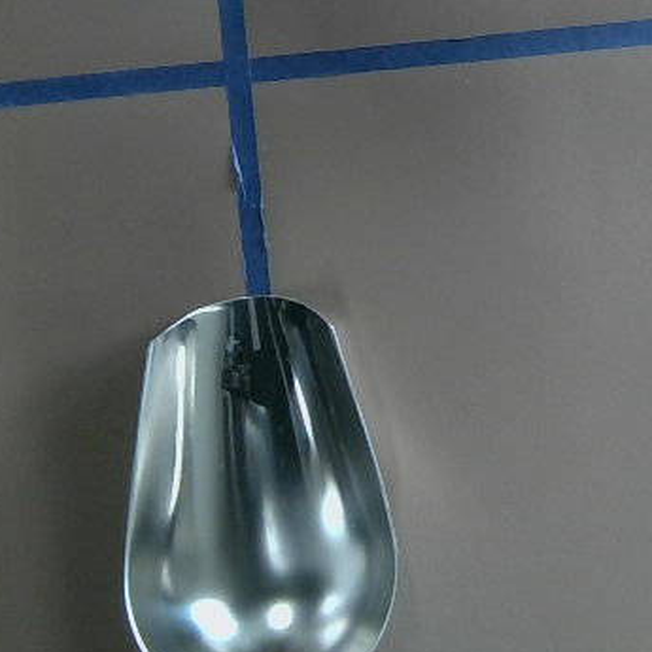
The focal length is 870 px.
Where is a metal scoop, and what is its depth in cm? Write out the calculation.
Position in the image: (261, 562)
Edge pixels: (129, 510), (388, 510)
Apparent size = 388 - 129 = 259 px
Physical size: about 9.5 cm
Depth = focal length * physical size / apparent size = 870 * 9.5 / 259 = 31.9 cm
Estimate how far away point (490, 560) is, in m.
0.353
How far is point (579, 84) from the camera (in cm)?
34.8
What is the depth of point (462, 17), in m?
0.347
